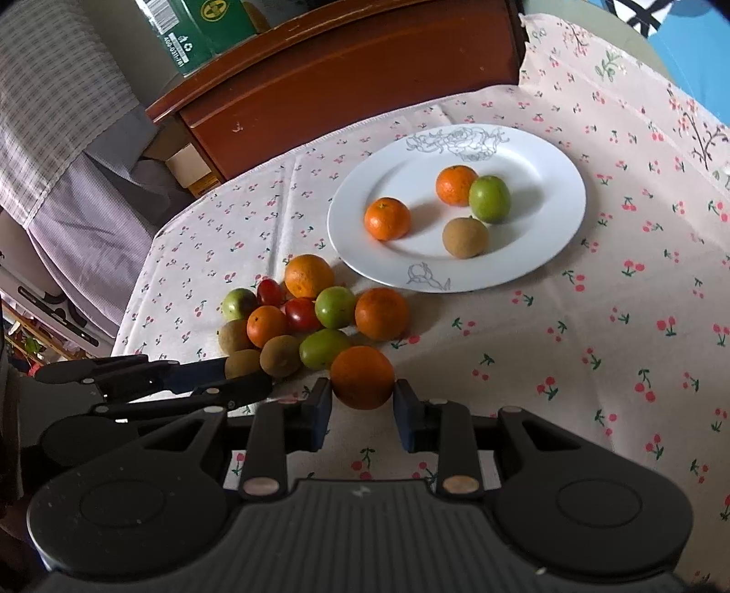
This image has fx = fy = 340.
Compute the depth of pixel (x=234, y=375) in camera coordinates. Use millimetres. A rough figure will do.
Approximately 207 mm.
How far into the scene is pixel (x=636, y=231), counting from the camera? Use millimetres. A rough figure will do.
Estimated at 173 mm.
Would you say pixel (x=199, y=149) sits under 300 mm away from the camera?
No
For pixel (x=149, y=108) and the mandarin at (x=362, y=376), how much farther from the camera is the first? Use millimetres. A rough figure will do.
It's 179 mm farther away.
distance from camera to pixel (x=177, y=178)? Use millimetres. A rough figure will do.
Estimated at 541 mm.
